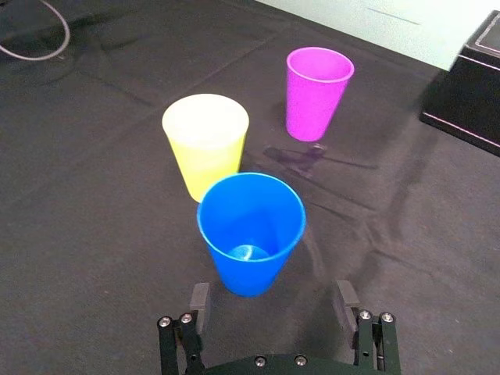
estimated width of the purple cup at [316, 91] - 2 inches.
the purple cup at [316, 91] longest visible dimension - 4 inches.
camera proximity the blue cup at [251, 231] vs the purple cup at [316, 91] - The blue cup.
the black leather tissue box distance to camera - 13 inches.
